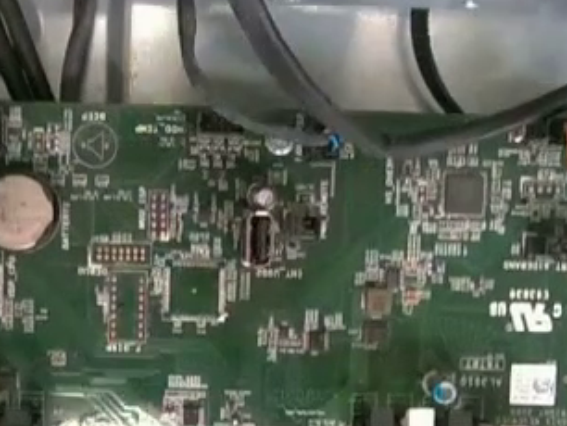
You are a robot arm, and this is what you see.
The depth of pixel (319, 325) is 21 cm.
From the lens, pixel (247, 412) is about 20 cm away.
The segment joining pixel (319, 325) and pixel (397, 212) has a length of 4 cm.
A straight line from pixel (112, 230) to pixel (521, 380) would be 12 cm long.
